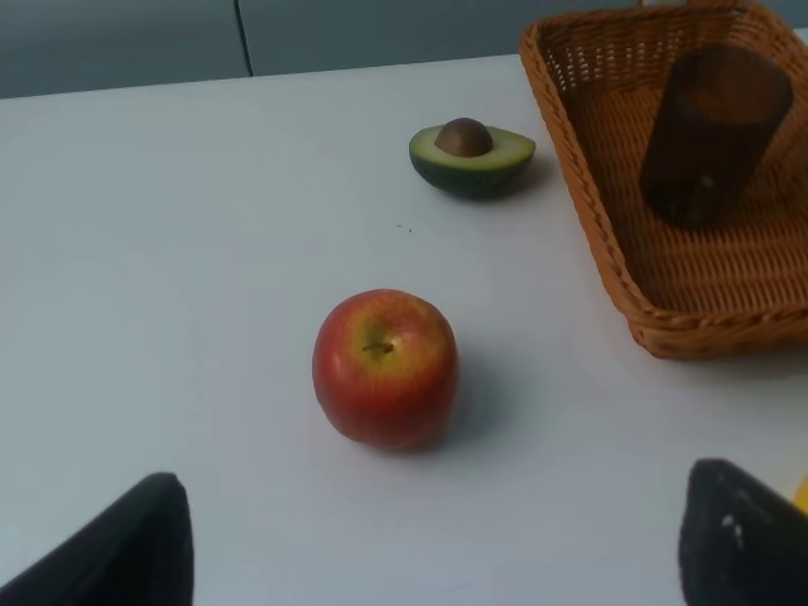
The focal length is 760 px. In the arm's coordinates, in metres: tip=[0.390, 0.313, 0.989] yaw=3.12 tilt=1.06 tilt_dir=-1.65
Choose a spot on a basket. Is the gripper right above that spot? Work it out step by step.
Basket: at (605, 240)
Spot straight below the gripper: below the picture
Gap right in the picture ≈ 0.127 m
Gap up in the picture ≈ 0.237 m
Picture right, in the arm's axes = (cos(yaw), sin(yaw)) = (cos(3.12), sin(3.12)) = (-1.000, 0.022)
Picture up, in the arm's axes = (-sin(yaw), cos(yaw)) = (-0.022, -1.000)
Move = gap right · picture right + gap up · picture up = 0.127 · (-1.000, 0.022) + 0.237 · (-0.022, -1.000) = (-0.132, -0.234) m
Target = tip + move = (0.390, 0.313) + (-0.132, -0.234) = (0.258, 0.079) m
Length of the move = √((-0.132)² + (-0.234)²) = 0.269 m
Lined up (within 0.02 m)? 0.269 ≥ 0.02, so no
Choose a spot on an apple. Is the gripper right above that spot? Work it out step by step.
Apple: at (385, 365)
Spot straight below the gripper: below the picture
Gap right in the picture ≈ 0.006 m
Gap up in the picture ≈ 0.155 m
Picture right, in the arm's axes = (cos(yaw), sin(yaw)) = (cos(3.12), sin(3.12)) = (-1.000, 0.022)
Picture up, in the arm's axes = (-sin(yaw), cos(yaw)) = (-0.022, -1.000)
Move = gap right · picture right + gap up · picture up = 0.006 · (-1.000, 0.022) + 0.155 · (-0.022, -1.000) = (-0.009, -0.155) m
Target = tip + move = (0.390, 0.313) + (-0.009, -0.155) = (0.381, 0.158) m
Length of the move = √((-0.009)² + (-0.155)²) = 0.155 m
Lined up (within 0.02 m)? 0.155 ≥ 0.02, so no
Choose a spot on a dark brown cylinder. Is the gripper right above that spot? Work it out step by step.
Dark brown cylinder: at (707, 133)
Spot straight below the gripper: below the picture
Gap right in the picture ≈ 0.182 m
Gap up in the picture ≈ 0.287 m
Picture right, in the arm's axes = (cos(yaw), sin(yaw)) = (cos(3.12), sin(3.12)) = (-1.000, 0.022)
Picture up, in the arm's axes = (-sin(yaw), cos(yaw)) = (-0.022, -1.000)
Move = gap right · picture right + gap up · picture up = 0.182 · (-1.000, 0.022) + 0.287 · (-0.022, -1.000) = (-0.188, -0.283) m
Target = tip + move = (0.390, 0.313) + (-0.188, -0.283) = (0.202, 0.030) m
Length of the move = √((-0.188)² + (-0.283)²) = 0.340 m
Lined up (within 0.02 m)? 0.340 ≥ 0.02, so no
